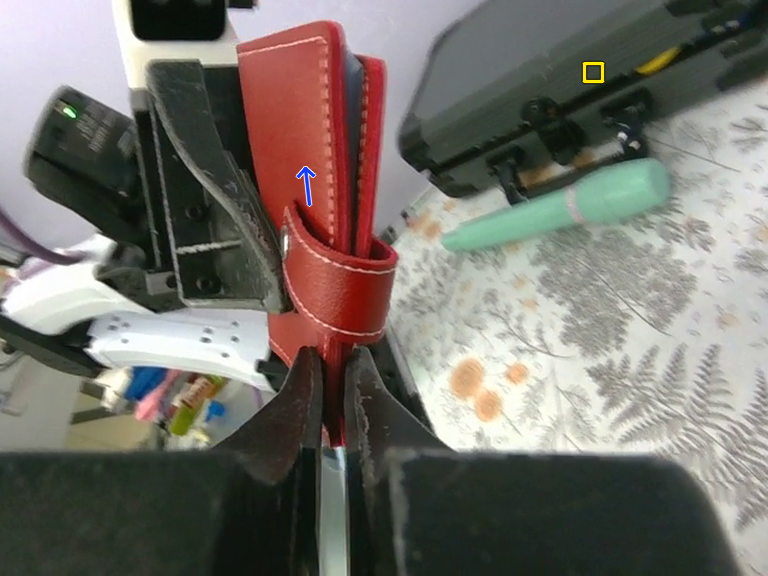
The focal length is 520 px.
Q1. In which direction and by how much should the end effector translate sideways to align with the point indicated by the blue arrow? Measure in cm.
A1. 0.7 centimeters left

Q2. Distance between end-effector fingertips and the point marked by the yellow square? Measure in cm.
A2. 39.6 centimeters

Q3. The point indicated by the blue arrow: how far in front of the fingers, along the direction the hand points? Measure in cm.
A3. 2.4 centimeters

